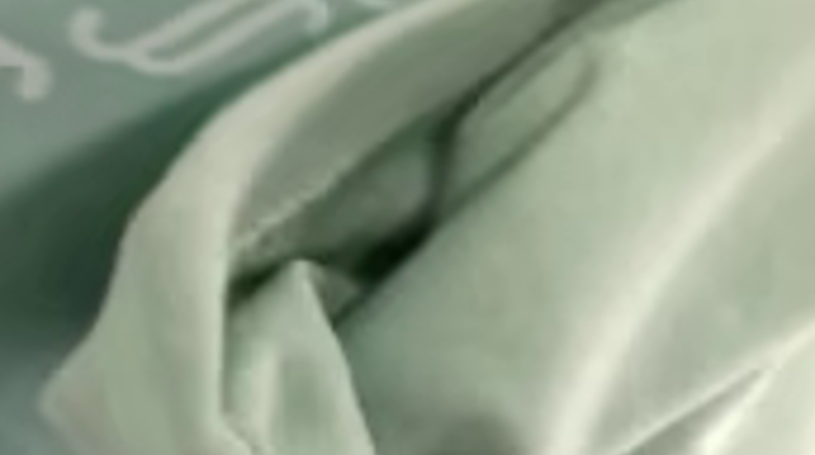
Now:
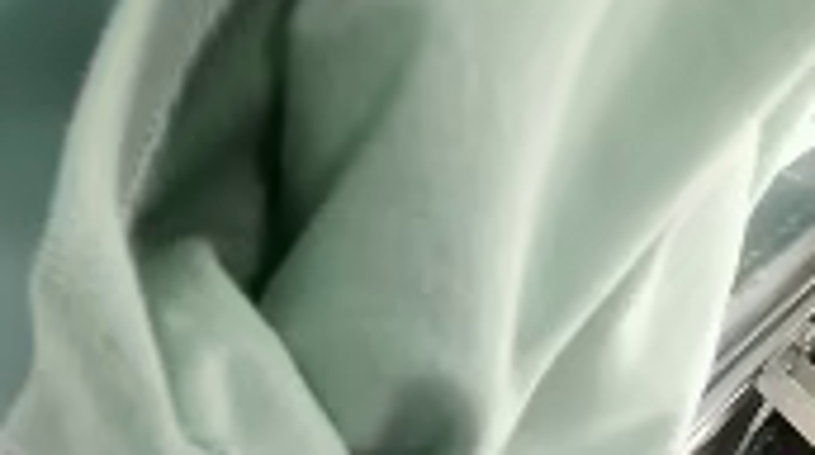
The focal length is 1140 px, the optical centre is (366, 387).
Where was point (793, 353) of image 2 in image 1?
out of view
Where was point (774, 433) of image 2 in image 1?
out of view
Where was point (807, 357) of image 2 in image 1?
out of view
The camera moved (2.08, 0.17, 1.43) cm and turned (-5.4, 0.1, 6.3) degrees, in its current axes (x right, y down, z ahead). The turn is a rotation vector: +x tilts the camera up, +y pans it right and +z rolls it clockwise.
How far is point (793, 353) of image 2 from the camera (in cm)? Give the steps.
Match in image 1: out of view, so can't triangulate
Estimated depth ≈ 53.4 cm
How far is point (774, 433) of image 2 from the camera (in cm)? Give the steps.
Match in image 1: out of view, so can't triangulate
Estimated depth ≈ 58.0 cm
